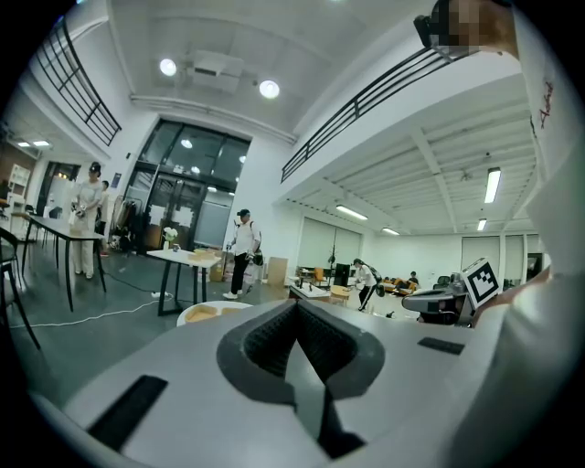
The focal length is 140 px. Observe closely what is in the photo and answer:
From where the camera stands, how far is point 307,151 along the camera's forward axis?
300.5 cm

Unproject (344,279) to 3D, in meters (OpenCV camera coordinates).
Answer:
(1.945, 1.852, 5.125)

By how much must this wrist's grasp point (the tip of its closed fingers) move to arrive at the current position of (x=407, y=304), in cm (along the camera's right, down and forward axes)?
(22.6, 9.8, 11.1)

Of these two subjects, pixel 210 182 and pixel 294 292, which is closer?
pixel 294 292

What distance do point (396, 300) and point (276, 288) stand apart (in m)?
4.190

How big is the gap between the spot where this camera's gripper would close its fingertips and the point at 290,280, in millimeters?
4551

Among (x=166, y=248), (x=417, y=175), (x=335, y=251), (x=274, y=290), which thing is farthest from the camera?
(x=335, y=251)

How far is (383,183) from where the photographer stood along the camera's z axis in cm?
243.5

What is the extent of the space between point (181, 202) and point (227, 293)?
119.01 inches

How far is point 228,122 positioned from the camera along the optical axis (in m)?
3.544

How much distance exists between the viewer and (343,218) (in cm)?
543.0

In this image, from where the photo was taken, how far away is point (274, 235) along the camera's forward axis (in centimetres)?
426.5

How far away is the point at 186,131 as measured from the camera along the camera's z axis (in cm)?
325.3

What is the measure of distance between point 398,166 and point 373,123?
1.042 metres

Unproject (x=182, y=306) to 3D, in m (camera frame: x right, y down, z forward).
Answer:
(-1.511, 1.001, 1.422)

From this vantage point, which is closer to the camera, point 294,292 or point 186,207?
point 294,292

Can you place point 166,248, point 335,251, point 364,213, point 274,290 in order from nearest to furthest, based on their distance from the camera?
point 166,248 → point 274,290 → point 364,213 → point 335,251

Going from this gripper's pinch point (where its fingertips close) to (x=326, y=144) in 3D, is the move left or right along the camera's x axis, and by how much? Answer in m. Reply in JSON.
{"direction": "right", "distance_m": 0.518}

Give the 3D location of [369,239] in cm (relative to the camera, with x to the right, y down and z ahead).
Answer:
(337.0, 34.1, 577.1)

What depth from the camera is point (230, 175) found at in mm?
3975

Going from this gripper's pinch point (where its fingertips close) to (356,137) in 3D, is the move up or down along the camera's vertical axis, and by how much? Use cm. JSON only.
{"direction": "up", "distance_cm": 125.5}

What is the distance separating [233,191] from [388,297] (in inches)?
256.16

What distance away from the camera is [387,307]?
326.2 centimetres

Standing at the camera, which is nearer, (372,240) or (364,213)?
(364,213)

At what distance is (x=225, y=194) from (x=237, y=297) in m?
3.044

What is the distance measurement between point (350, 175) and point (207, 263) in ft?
9.007

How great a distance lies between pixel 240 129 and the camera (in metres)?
3.753
